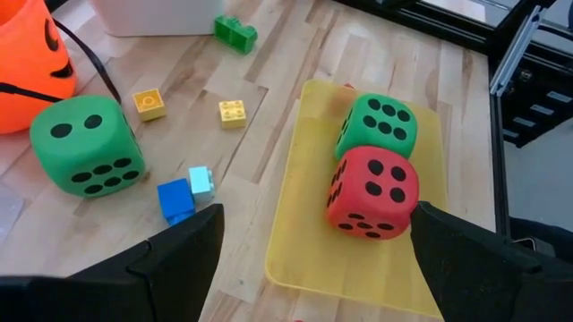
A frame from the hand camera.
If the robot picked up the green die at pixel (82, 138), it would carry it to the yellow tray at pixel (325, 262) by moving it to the right in the frame.
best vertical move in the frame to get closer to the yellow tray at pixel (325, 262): down
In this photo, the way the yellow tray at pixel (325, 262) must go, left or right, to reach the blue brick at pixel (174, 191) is left.
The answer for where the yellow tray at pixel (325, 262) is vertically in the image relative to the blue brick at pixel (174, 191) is down.
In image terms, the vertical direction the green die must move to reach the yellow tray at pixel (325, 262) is down.
